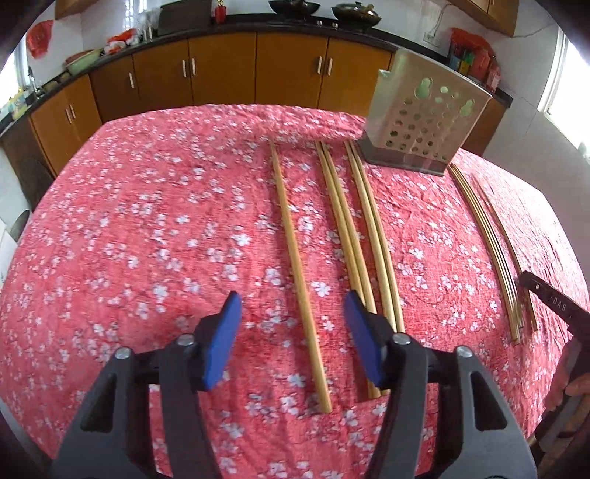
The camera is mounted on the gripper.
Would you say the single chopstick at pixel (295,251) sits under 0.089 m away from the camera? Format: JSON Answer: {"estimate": false}
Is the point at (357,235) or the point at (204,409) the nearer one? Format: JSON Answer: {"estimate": "point at (204,409)"}
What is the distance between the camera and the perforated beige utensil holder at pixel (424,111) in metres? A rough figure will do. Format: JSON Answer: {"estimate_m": 0.18}
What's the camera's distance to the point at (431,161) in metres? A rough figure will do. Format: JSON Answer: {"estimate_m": 0.24}
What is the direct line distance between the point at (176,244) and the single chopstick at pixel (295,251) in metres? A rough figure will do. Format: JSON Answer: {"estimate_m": 0.09}
